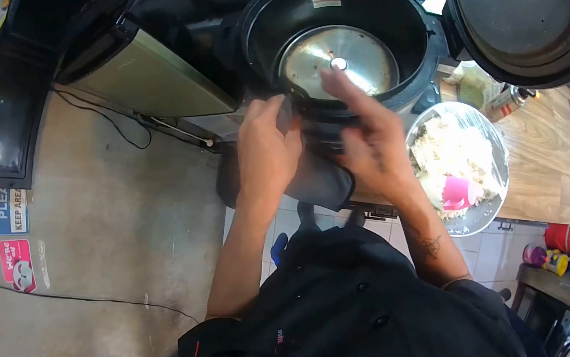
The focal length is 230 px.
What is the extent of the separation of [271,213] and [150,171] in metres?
0.901

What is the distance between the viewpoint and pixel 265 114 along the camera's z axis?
29.1 cm

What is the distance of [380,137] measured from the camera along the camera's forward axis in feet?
0.760

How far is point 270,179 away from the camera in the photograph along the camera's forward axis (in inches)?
11.15

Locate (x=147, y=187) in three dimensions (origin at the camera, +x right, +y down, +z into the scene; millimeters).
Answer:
(-652, 36, 930)

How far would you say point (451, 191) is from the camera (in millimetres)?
400

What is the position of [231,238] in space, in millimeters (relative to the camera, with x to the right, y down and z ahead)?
(-77, 86, 313)

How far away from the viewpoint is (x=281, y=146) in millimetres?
286

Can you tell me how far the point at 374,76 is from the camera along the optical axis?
1.538 ft

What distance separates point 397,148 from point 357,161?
50mm

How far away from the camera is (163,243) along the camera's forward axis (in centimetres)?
102.2

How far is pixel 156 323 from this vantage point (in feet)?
2.997

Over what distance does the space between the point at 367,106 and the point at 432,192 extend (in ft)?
1.161

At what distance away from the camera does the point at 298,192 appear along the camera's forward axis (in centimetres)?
63.9

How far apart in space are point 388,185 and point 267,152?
0.497 ft

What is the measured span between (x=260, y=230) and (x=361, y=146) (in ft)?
0.555

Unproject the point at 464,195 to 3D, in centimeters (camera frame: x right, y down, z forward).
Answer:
(39.4, 3.2, 38.1)
